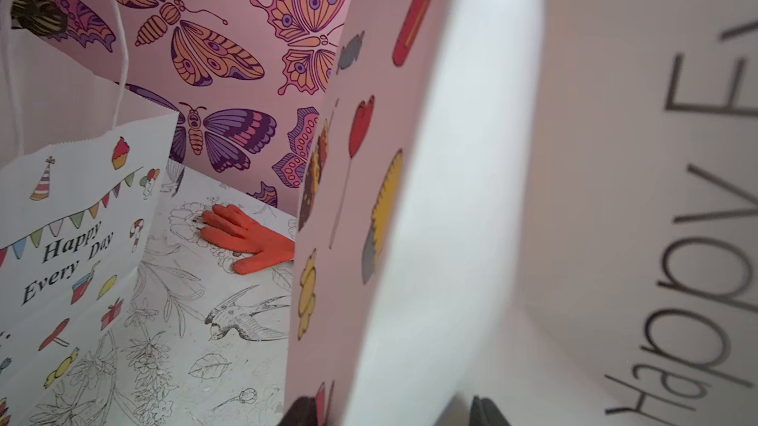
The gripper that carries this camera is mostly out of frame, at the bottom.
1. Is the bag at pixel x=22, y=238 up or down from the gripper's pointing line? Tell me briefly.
The gripper should go down.
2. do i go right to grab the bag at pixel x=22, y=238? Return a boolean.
false
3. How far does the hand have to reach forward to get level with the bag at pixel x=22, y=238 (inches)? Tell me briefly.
Approx. 5.6 inches.
